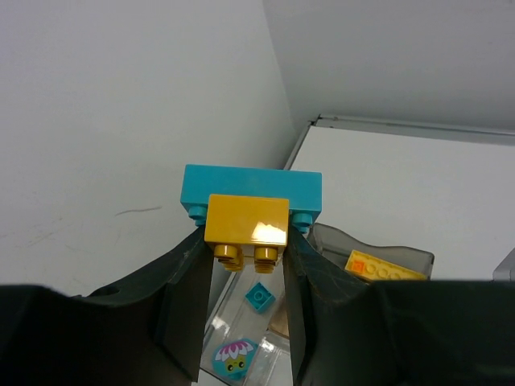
Input: If a pointer moved straight across the picture from right to left, would it pass the hollow teal block at 260,297 before the small yellow plastic brick at 362,264?
Output: no
Input: On the horizontal interval spanning the centers of the hollow teal block at 260,297 and the small yellow plastic brick at 362,264, which end, right or left, is the hollow teal block at 260,297 at?
Output: left
Input: If a level laser beam moves upward across the image from its bottom, which of the hollow teal block at 260,297 or the larger teal plastic brick at 299,186 does it cross first?
Output: the hollow teal block
Input: If this were one lens of a stereo pair, which would show the larger disparity between left and right images: the hollow teal block at 260,297 or the larger teal plastic brick at 299,186?
Output: the larger teal plastic brick
